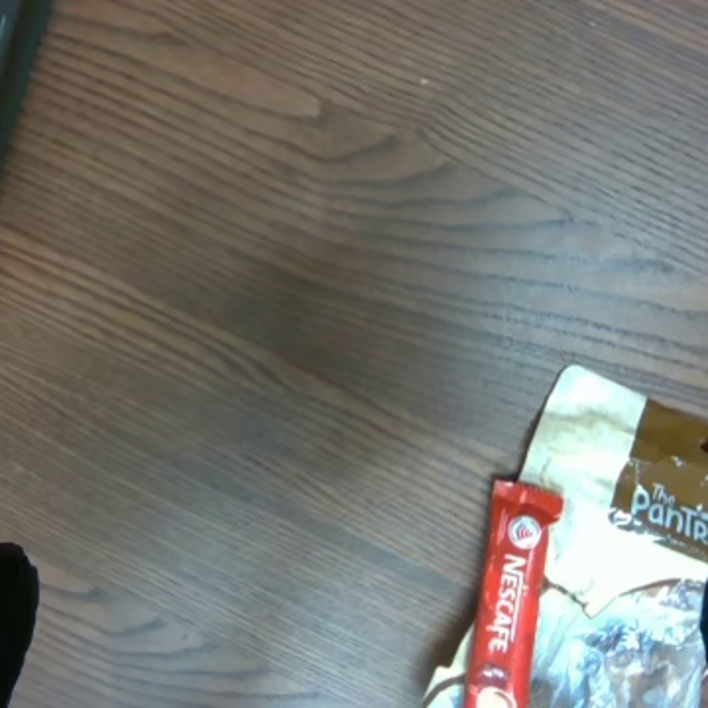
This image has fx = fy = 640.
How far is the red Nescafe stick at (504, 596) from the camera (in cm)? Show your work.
True size ≈ 2.7 cm
Endpoints: (480, 593), (537, 601)
Size in pixels = √((537 − 480)² + (601 − 593)²) = 58 px
Depth = focal length × true size / size in pixels = 640 × 2.7 / 58 = 29.8 cm
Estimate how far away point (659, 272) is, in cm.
30.7
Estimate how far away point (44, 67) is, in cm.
31.4
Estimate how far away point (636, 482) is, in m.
0.30
